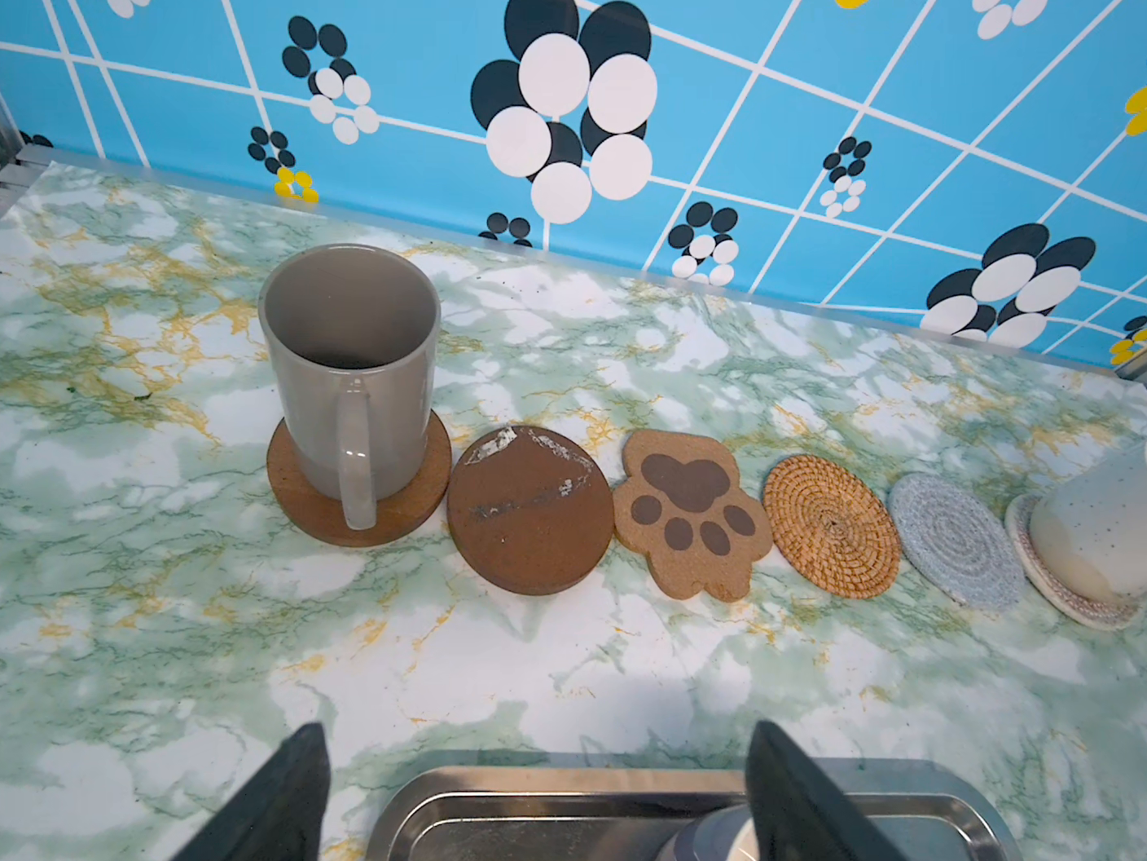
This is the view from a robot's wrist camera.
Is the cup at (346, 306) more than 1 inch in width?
yes
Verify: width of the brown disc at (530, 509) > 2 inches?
yes
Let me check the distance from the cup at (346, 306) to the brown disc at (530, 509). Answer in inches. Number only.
6.2
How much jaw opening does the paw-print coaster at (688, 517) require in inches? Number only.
4.5
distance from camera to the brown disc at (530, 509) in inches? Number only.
13.7
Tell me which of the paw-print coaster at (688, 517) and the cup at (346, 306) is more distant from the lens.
paw-print coaster
